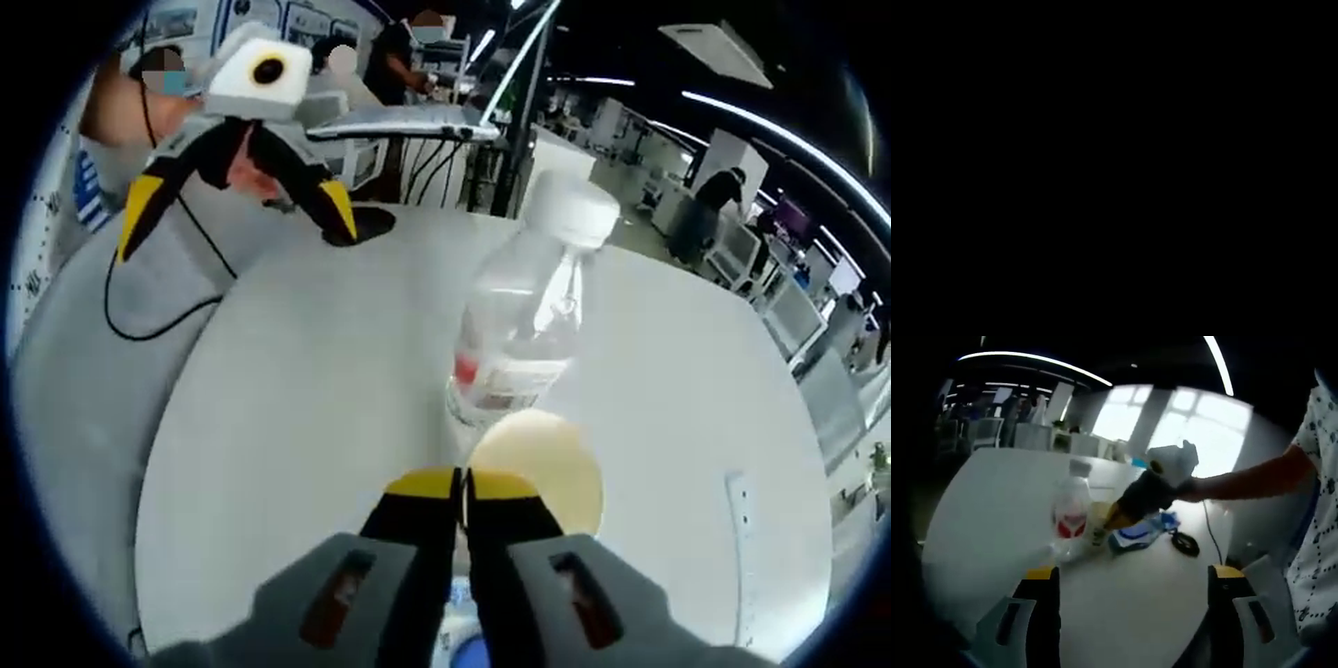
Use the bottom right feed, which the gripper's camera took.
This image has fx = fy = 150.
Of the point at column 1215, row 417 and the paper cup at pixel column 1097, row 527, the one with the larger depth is the point at column 1215, row 417.
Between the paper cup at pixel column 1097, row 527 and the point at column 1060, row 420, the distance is 369.8cm.
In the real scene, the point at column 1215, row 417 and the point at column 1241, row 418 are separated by 54.0cm, point to point.
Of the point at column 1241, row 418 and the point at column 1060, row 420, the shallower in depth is the point at column 1241, row 418.
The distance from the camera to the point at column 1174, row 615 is 20.7cm.
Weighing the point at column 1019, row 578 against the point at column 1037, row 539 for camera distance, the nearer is the point at column 1019, row 578.
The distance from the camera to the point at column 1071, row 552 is 26.4cm.
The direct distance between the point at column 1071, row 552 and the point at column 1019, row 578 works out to 12.1cm.
